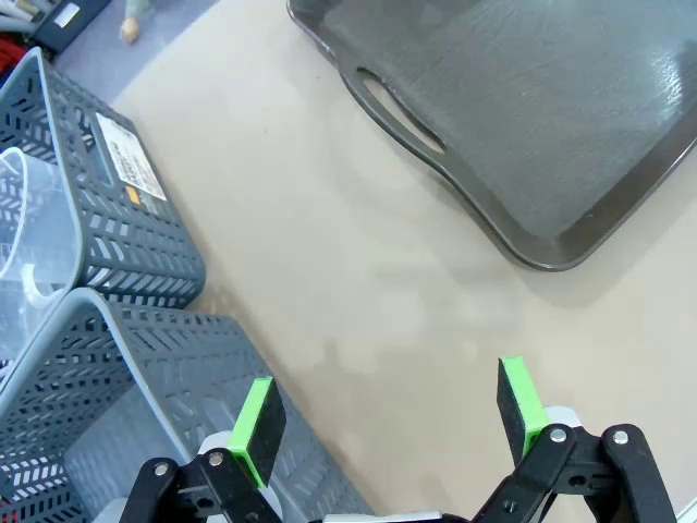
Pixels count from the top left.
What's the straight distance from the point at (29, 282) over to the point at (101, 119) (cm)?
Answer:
13.7 centimetres
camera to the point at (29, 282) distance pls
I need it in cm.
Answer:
20.1 centimetres
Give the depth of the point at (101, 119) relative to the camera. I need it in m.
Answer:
0.251 metres
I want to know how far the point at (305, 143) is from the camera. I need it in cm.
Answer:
27.0 centimetres
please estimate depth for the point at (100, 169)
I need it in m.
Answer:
0.212 metres
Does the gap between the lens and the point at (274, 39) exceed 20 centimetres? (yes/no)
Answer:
Yes
